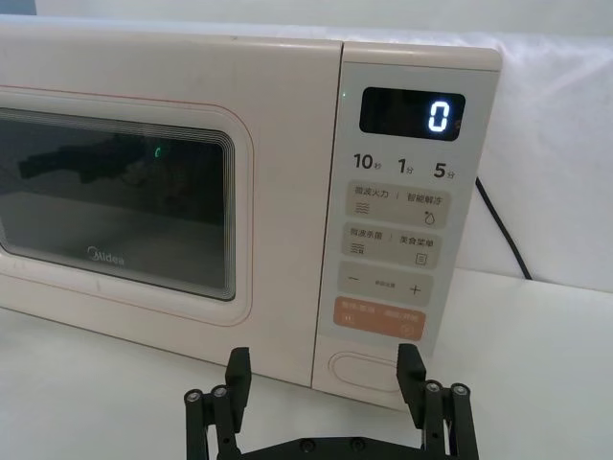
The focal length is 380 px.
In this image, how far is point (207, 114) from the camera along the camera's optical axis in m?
0.23

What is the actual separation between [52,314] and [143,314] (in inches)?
4.13

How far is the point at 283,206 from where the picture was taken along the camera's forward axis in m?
0.24

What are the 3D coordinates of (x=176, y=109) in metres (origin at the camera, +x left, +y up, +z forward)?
(0.084, 0.079, 0.236)

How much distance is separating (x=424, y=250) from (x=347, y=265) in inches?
1.93

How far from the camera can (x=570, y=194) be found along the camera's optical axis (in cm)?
46.0

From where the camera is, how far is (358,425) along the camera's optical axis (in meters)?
0.28

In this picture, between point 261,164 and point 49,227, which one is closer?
point 261,164

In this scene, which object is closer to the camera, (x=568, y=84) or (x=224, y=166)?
(x=224, y=166)

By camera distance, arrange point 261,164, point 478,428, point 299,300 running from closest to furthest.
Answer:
1. point 261,164
2. point 299,300
3. point 478,428

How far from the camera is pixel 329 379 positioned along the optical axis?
0.913 feet

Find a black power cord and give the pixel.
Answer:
[506,233]

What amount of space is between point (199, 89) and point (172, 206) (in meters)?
0.09

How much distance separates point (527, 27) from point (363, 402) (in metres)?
0.53

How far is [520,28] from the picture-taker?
0.51 m

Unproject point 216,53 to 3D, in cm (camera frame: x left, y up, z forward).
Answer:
(5.4, 10.6, 21.6)

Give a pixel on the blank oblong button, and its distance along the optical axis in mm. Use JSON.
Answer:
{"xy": [369, 373], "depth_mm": 267}

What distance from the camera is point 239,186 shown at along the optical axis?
0.24 meters

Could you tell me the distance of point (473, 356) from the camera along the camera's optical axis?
14.16 inches
